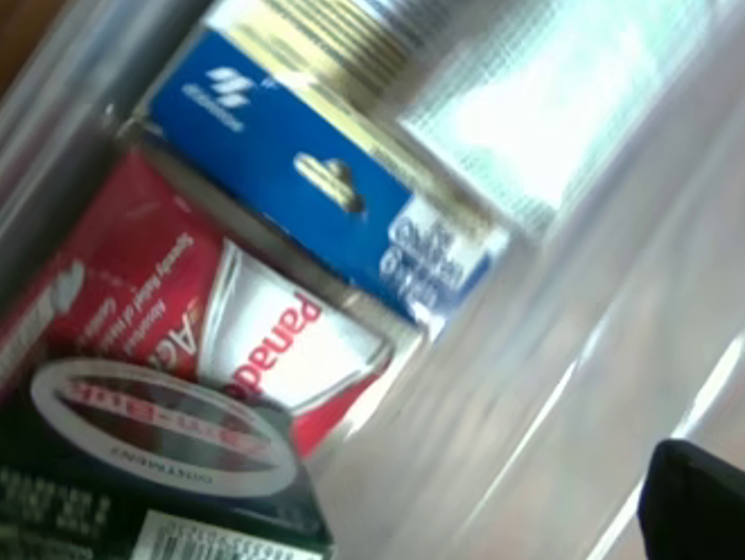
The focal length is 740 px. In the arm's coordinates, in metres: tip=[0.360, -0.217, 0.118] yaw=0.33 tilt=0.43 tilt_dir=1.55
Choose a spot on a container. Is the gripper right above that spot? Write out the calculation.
Container: pixel (479, 484)
Where the gripper would land: (217, 342)
Offset right in the image ≈ 0.089 m
Offset up in the image ≈ -0.059 m
Image right, in the arm's axes = (cos(yaw), sin(yaw)) = (cos(0.33), sin(0.33)) = (0.946, 0.324)
Image up, in the arm's axes = (-sin(yaw), cos(yaw)) = (-0.324, 0.946)
Move = offset right × image right + offset up × image up = 0.089 × (0.946, 0.324) + (-0.059) × (-0.324, 0.946) = (0.103, -0.027) m
Goal = tip + move = (0.360, -0.217) + (0.103, -0.027) = (0.463, -0.244) m
Distance to move = √(0.103² + (-0.027)²) = 0.106 m
Lined up (within 0.02 m)? 0.106 ≥ 0.02, so no
